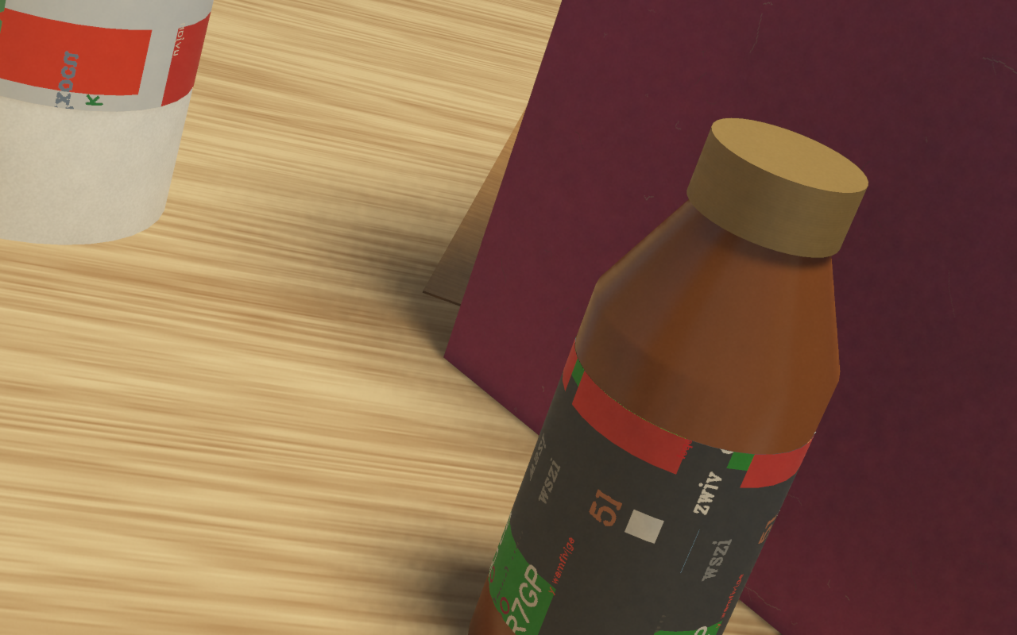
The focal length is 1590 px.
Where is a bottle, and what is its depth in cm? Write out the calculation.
Location: (683, 402)
Edge pixels: (567, 359), (807, 449)
Apparent size = √((807 − 567)² + (449 − 359)²) = 256 px
Actual size ≈ 4.8 cm
Depth = focal length × actual size / apparent size = 1590 × 4.8 / 256 = 29.8 cm
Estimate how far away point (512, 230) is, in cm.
41.6
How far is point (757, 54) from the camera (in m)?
0.357
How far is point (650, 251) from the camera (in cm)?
29.3
